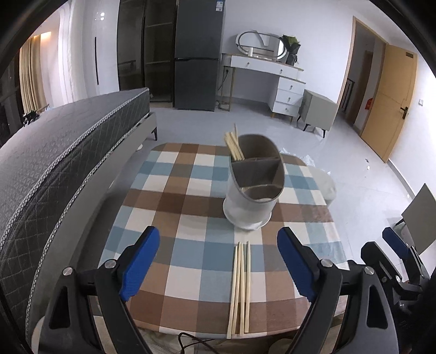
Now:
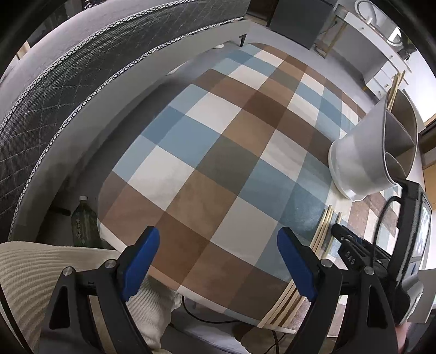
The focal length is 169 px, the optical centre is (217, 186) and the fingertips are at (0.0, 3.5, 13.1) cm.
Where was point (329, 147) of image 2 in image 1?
[222, 205]
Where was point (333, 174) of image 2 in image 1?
[231, 221]
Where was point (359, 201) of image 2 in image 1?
[265, 224]
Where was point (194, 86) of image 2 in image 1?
[124, 207]
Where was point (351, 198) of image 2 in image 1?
[256, 227]
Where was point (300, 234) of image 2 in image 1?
[221, 270]
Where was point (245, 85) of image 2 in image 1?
[154, 192]
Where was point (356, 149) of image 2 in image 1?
[231, 199]
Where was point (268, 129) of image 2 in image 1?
[176, 217]
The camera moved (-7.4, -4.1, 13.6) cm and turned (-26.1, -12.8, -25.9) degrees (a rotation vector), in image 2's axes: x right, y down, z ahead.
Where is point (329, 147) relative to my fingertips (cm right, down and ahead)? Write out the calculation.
Match in image 1: (222, 205)
Lens distortion: too large to triangulate
Depth by eye ≈ 25.3 cm
Right of the camera ≈ 20.5 cm
Down from the camera ≈ -7.0 cm
Offset = (right, down, depth) - fingertips = (20.5, -7.0, 25.3) - (0.0, 3.5, 13.1) = (20.5, -10.5, 12.2) cm
Would the fingertips close on that exact spot? no
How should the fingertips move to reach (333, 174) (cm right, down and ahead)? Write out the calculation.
Match in image 1: (231, 221)
Lens distortion: too large to triangulate
Depth by eye ≈ 22.0 cm
Right of the camera ≈ 18.4 cm
Down from the camera ≈ -1.8 cm
Offset = (right, down, depth) - fingertips = (18.4, -1.8, 22.0) - (0.0, 3.5, 13.1) = (18.4, -5.3, 8.9) cm
Would the fingertips close on that exact spot? no
